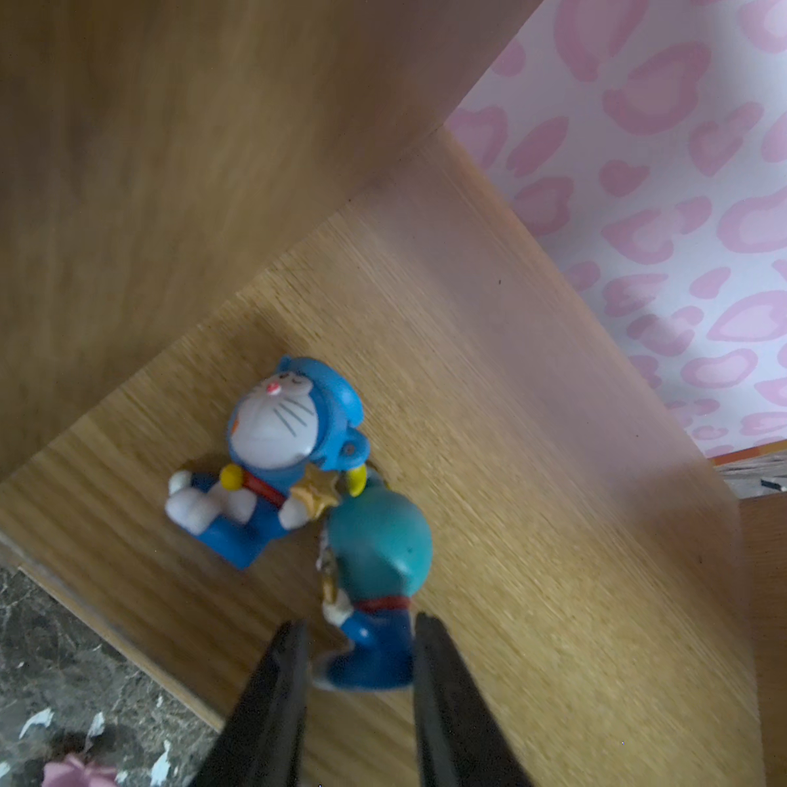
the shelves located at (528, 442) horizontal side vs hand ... Right
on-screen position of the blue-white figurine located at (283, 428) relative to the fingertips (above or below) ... Above
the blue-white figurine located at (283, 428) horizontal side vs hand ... Left
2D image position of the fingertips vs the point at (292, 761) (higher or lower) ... Higher
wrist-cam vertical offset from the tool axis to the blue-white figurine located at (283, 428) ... 3.8 centimetres up
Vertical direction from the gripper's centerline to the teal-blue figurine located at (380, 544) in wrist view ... Up
